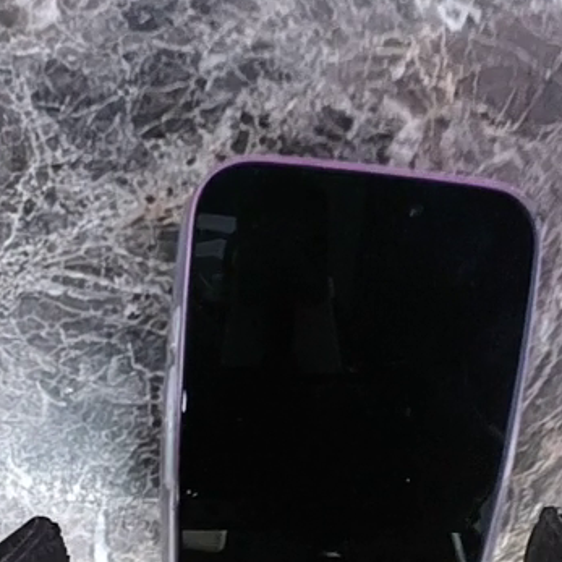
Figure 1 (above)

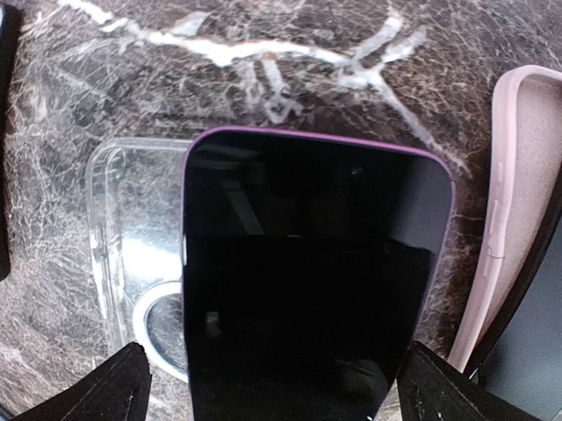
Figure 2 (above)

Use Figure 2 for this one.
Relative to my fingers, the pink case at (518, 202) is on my right.
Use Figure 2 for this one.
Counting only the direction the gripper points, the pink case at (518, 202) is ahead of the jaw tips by 1 centimeter.
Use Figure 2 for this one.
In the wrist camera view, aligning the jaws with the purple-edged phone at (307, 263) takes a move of 1 centimeter right and 4 centimeters up.
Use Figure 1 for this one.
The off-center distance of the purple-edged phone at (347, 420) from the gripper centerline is 1 centimeter right.
